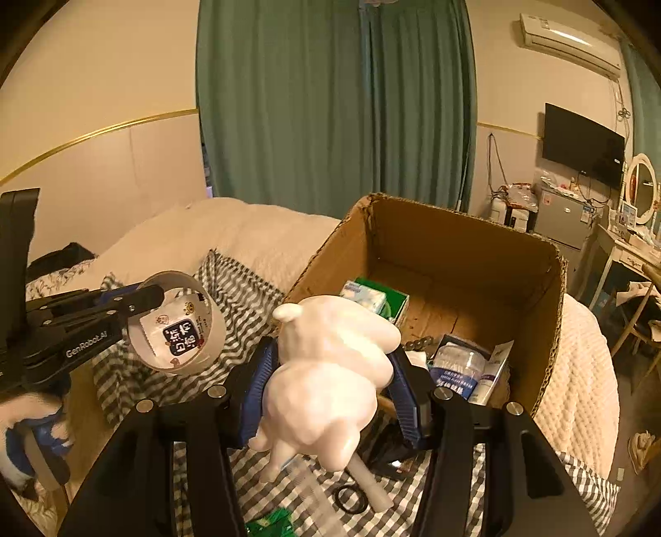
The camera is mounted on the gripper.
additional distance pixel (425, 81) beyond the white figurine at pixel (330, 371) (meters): 1.45
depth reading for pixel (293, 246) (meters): 0.57
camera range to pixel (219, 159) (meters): 1.08
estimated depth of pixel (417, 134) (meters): 1.86
